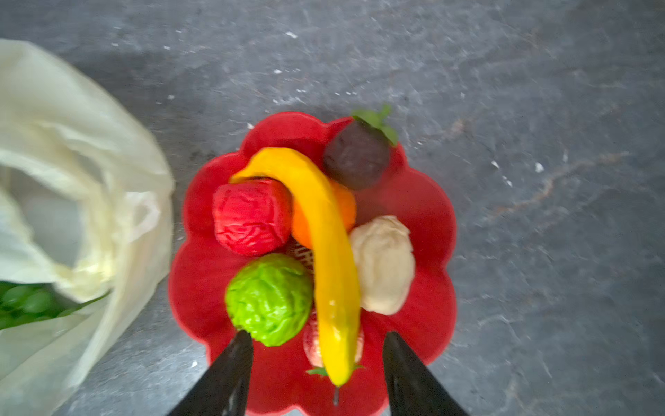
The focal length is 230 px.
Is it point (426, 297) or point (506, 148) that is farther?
point (506, 148)

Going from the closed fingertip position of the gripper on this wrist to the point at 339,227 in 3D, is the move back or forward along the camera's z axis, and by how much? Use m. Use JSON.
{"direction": "forward", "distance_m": 0.074}

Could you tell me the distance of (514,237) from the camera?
9.84 inches

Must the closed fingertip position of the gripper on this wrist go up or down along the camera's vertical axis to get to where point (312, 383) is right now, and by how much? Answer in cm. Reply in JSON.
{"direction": "down", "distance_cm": 9.0}

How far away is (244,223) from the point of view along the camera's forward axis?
189 millimetres

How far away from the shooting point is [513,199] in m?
0.26

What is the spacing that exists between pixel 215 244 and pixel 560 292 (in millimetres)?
353

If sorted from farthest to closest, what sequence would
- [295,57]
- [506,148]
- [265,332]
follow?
[295,57] → [506,148] → [265,332]

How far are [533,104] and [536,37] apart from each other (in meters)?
0.09

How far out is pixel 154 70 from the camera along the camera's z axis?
305mm

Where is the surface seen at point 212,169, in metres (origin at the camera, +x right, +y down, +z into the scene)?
(-0.102, -0.035, 0.224)

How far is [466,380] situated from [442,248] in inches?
5.19

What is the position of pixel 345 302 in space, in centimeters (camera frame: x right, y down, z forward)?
(1.8, 5.9, 15.7)

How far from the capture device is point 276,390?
0.20 meters

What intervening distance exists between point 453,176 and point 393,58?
15.9cm

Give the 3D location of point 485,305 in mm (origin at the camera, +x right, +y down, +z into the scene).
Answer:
(172, 94, 239)

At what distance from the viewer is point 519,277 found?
0.796ft

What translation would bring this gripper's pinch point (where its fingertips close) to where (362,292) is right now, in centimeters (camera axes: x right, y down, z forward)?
(3.5, 1.1, 8.6)

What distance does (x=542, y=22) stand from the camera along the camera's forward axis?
0.29 metres

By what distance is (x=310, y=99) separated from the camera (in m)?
0.29

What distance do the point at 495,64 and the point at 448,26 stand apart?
7.5 cm

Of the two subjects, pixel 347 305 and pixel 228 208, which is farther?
pixel 228 208

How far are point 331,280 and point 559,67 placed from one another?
0.37 m

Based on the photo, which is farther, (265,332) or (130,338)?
(130,338)

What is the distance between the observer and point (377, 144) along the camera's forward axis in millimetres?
191

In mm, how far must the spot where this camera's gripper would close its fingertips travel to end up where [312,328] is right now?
113

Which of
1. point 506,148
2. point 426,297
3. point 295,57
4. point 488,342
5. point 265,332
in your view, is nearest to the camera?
point 265,332
